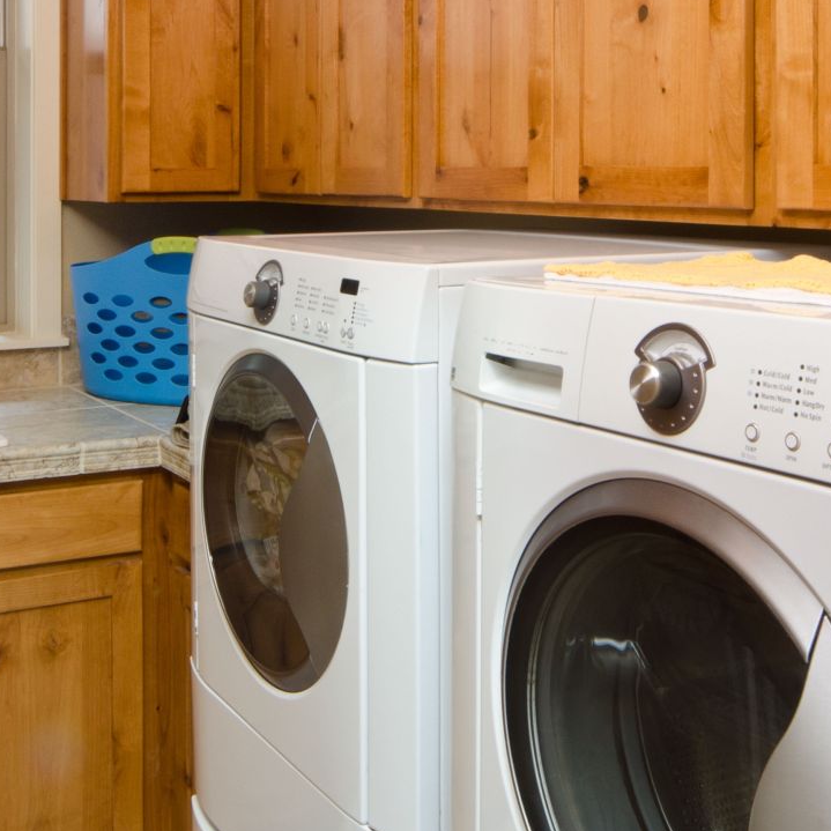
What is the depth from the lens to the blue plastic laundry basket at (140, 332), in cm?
294.1
